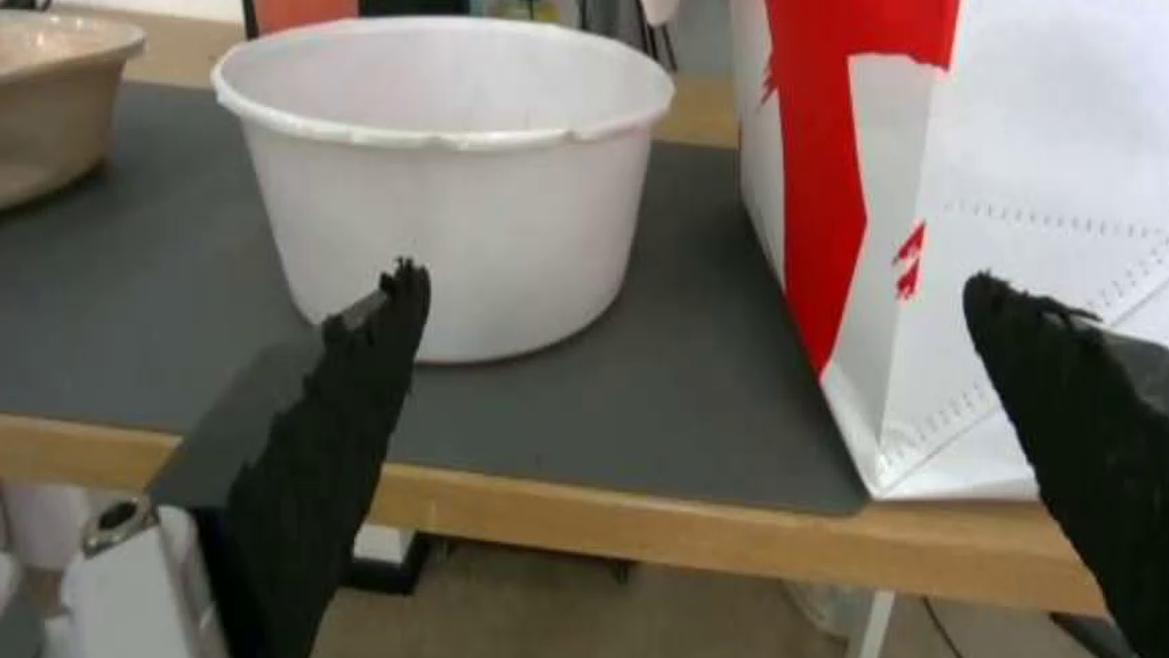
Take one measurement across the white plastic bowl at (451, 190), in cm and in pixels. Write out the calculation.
Physical size ≈ 18.4 cm
Edges: (259, 190), (642, 190)
Apparent size = 642 - 259 = 383 px
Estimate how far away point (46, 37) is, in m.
0.476
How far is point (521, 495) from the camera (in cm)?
26.9
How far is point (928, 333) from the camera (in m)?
0.242
